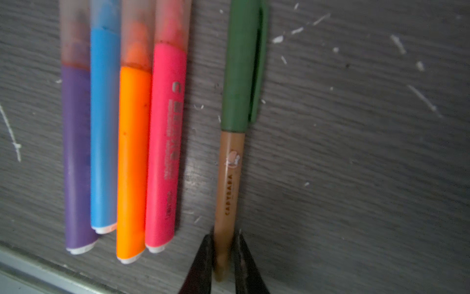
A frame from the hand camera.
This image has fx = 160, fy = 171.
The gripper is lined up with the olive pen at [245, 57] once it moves 0 inches right and 3 inches up.
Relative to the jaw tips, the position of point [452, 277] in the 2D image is lower.
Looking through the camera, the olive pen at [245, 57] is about 3 inches away.
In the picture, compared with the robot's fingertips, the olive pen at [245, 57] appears higher.
